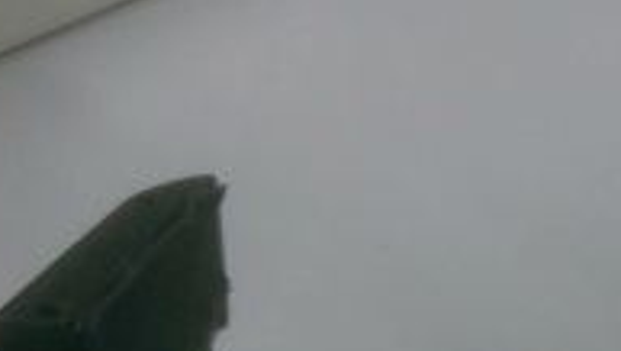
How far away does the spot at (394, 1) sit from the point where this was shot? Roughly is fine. 35 cm
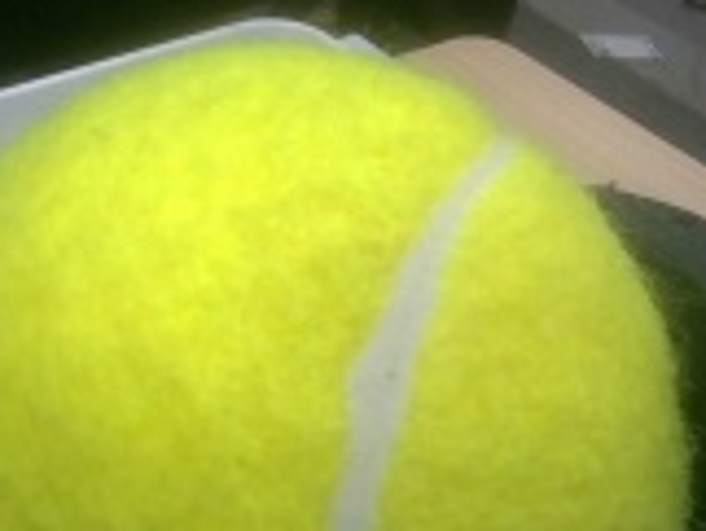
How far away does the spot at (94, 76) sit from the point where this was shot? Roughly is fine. 29 cm
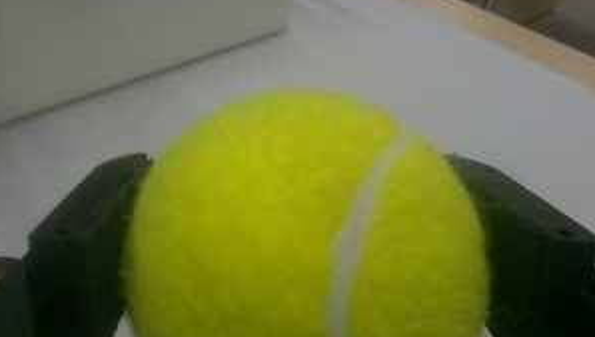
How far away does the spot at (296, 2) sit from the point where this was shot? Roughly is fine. 42 cm
